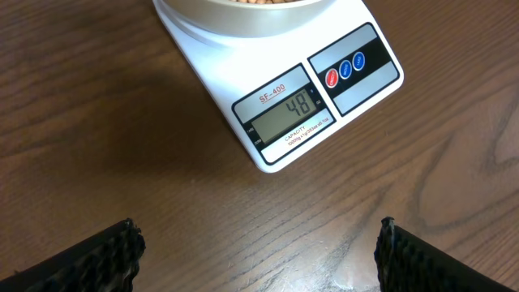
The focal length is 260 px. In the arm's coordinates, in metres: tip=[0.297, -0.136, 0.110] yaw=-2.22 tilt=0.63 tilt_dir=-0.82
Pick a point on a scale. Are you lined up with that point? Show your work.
Scale: at (293, 82)
Going straight down, the gripper lands at: (242, 212)
Gap right in the image ≈ 0.036 m
Gap up in the image ≈ 0.101 m
Image right, in the arm's axes = (cos(yaw), sin(yaw)) = (cos(-2.22), sin(-2.22)) = (-0.605, -0.797)
Image up, in the arm's axes = (-sin(yaw), cos(yaw)) = (0.797, -0.605)
Move = gap right · image right + gap up · image up = 0.036 · (-0.605, -0.797) + 0.101 · (0.797, -0.605) = (0.059, -0.090) m
Goal = tip + move = (0.297, -0.136) + (0.059, -0.090) = (0.356, -0.226) m
Length of the move = √(0.059² + (-0.090)²) = 0.108 m
Lined up (within 0.02 m)? 0.108 ≥ 0.02, so no
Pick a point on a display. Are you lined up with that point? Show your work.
Display: at (289, 113)
Going straight down, the gripper lands at: (242, 212)
Gap right in the image ≈ 0.033 m
Gap up in the image ≈ 0.077 m
Image right, in the arm's axes = (cos(yaw), sin(yaw)) = (cos(-2.22), sin(-2.22)) = (-0.605, -0.797)
Image up, in the arm's axes = (-sin(yaw), cos(yaw)) = (0.797, -0.605)
Move = gap right · image right + gap up · image up = 0.033 · (-0.605, -0.797) + 0.077 · (0.797, -0.605) = (0.041, -0.073) m
Goal = tip + move = (0.297, -0.136) + (0.041, -0.073) = (0.338, -0.209) m
Length of the move = √(0.041² + (-0.073)²) = 0.084 m
Lined up (within 0.02 m)? 0.084 ≥ 0.02, so no
